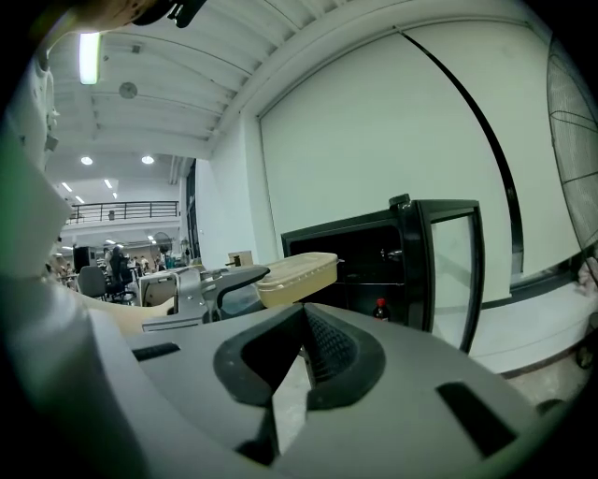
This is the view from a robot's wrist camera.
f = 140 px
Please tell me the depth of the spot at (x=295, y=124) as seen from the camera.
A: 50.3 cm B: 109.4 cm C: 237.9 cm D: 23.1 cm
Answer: B
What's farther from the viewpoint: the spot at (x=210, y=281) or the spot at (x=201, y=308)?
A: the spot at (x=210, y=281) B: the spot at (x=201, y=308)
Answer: A
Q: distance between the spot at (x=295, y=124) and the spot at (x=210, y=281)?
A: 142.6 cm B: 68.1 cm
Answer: A
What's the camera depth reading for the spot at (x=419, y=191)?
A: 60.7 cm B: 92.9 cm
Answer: A
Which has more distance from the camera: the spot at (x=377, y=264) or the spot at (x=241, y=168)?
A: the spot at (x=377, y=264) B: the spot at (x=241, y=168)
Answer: B
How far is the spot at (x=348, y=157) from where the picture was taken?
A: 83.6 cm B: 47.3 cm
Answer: A
